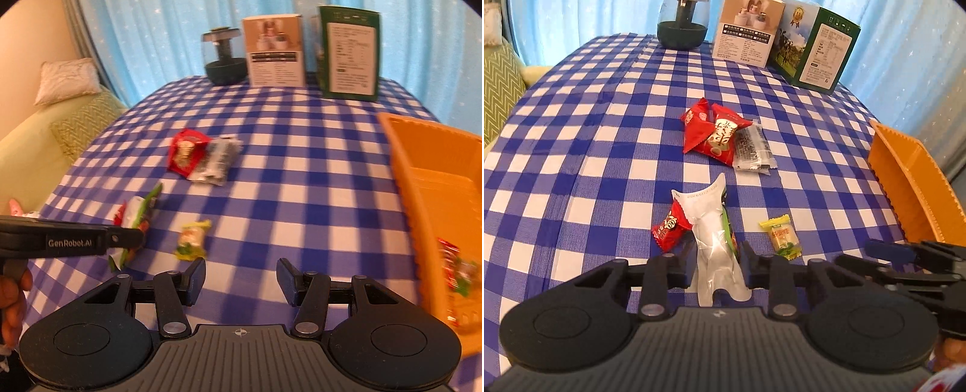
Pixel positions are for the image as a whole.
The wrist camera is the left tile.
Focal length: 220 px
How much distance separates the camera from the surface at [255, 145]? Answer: approximately 12.6 inches
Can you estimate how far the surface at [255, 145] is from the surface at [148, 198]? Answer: approximately 6.7 inches
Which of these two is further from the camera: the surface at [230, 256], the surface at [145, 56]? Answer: the surface at [145, 56]
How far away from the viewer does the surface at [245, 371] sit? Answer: approximately 1.6 inches
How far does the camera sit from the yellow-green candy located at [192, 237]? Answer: approximately 8.4 inches
